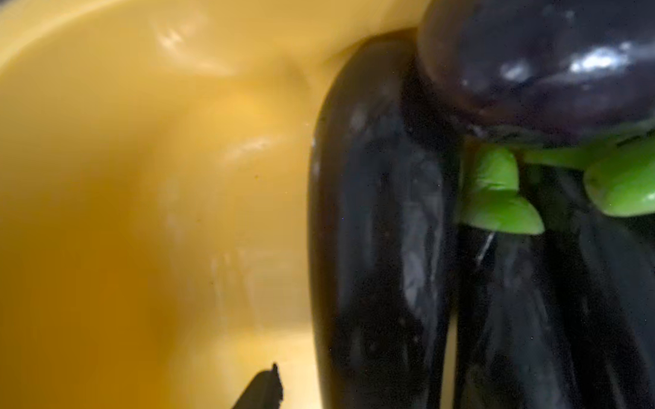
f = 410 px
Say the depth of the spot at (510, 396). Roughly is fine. About 8 centimeters.
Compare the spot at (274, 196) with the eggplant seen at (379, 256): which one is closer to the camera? The eggplant seen at (379, 256).
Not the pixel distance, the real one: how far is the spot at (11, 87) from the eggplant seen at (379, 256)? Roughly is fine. About 7 centimeters.
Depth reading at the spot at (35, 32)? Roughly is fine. About 7 centimeters.
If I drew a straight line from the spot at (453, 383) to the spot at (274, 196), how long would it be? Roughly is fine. About 7 centimeters.
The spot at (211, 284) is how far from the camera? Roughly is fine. About 14 centimeters.
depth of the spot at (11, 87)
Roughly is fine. About 7 centimeters.
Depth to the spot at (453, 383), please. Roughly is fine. About 9 centimeters.
